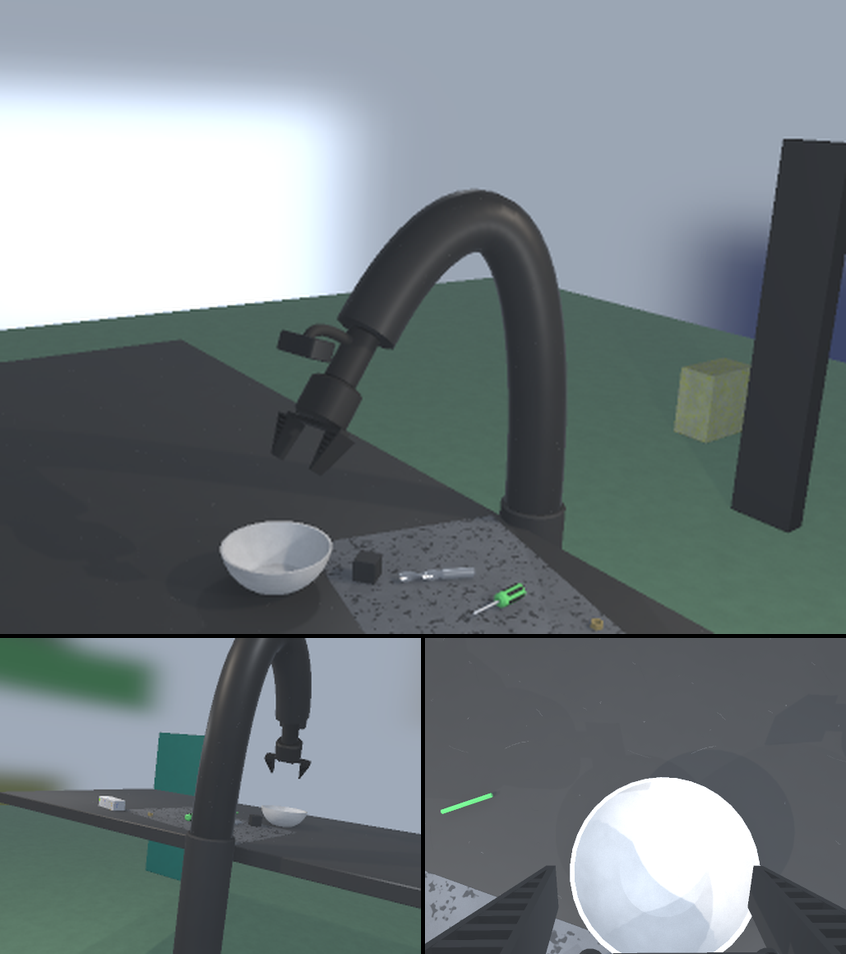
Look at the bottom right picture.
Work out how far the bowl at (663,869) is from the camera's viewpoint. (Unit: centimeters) ~25.7cm
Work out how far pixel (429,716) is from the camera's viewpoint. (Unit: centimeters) ~32.7cm
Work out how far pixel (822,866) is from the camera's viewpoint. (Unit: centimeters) ~25.4cm
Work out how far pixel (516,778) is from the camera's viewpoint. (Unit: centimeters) ~29.8cm
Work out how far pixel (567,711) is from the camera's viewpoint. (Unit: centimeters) ~31.8cm
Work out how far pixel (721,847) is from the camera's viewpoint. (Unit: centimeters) ~24.6cm
